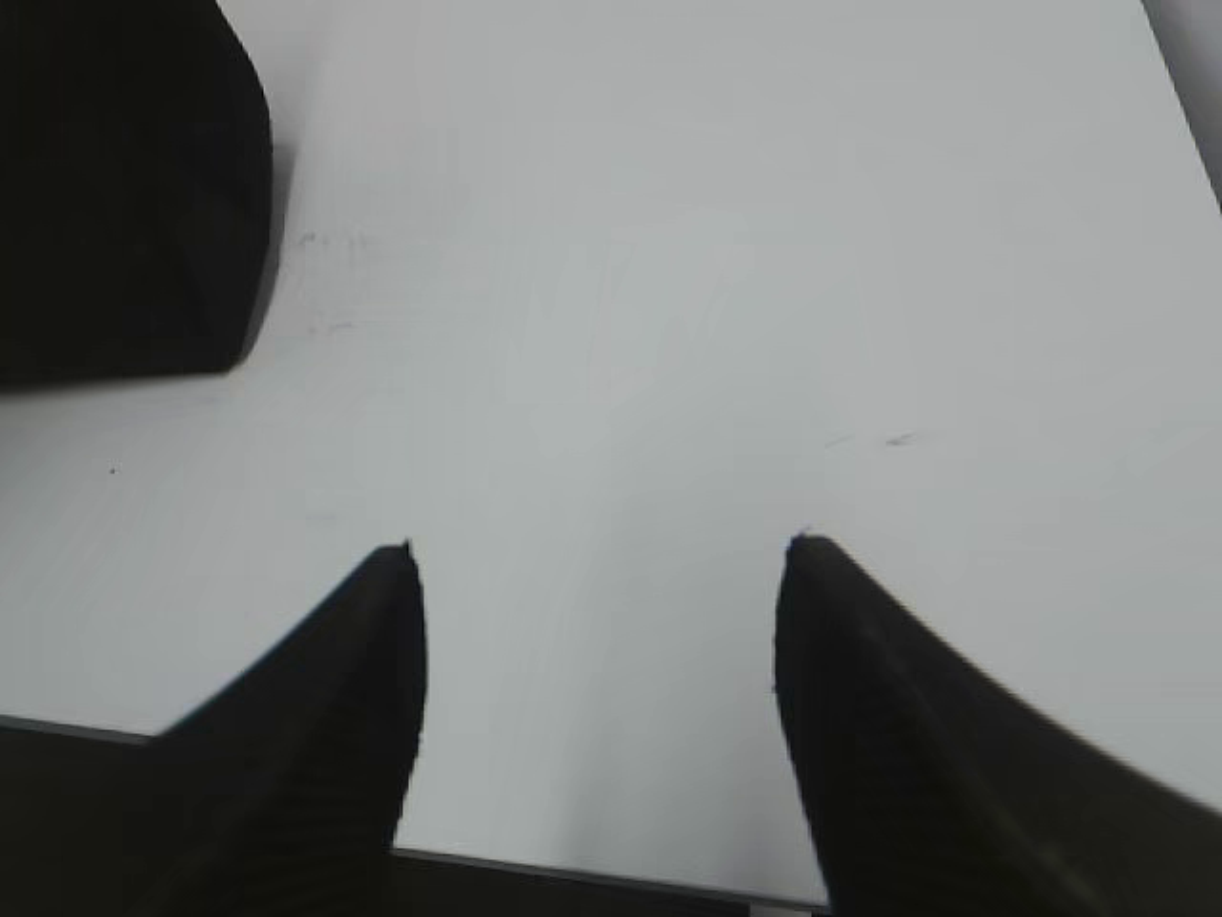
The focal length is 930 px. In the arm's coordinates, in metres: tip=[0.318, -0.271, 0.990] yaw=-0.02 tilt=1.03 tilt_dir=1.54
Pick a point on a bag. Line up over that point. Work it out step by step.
Bag: pixel (115, 191)
Going straight down, the gripper lands at: (588, 902)
Error right in the image ≈ -0.175 m
Error up in the image ≈ 0.228 m
Image right, in the arm's axes = (cos(yaw), sin(yaw)) = (cos(-0.02), sin(-0.02)) = (1.000, -0.020)
Image up, in the arm's axes = (-sin(yaw), cos(yaw)) = (0.020, 1.000)
Move = error right × image right + error up × image up = -0.175 × (1.000, -0.020) + 0.228 × (0.020, 1.000) = (-0.170, 0.232) m
Target = tip + move = (0.318, -0.271) + (-0.170, 0.232) = (0.148, -0.039) m
Length of the move = √((-0.170)² + 0.232²) = 0.288 m
Lined up before moving (within 0.02 m)? 0.288 ≥ 0.02, so no
